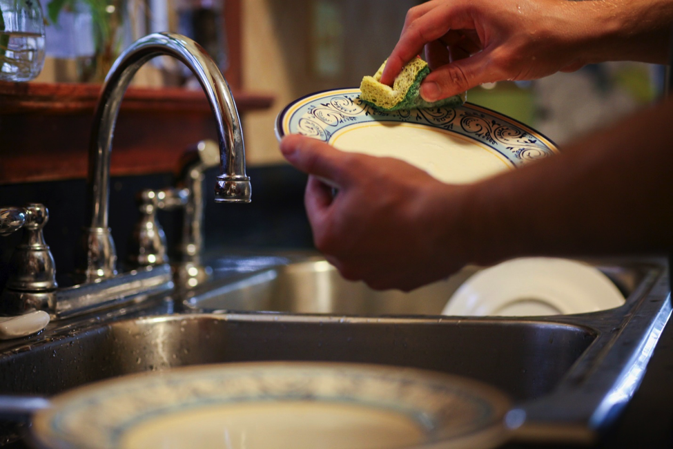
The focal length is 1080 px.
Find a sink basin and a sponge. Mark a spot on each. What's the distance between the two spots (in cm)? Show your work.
Sink basin: at (343, 294), depth ≈ 139.6 cm
Sponge: at (402, 90), depth ≈ 94.2 cm
Difference in the image plane ≈ 21.3 cm
Depth difference = 139.6 - 94.2 = 45.4 cm
Total distance = √(difference in the image plane² + depth difference²) = √(21.3² + 45.4²) = 50.1 cm
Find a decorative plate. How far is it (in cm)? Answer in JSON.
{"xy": [419, 134], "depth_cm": 95.7}
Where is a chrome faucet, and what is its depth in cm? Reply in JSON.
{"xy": [105, 128], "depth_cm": 102.3}
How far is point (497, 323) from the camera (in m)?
0.97
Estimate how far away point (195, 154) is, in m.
1.23
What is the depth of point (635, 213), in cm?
68.1
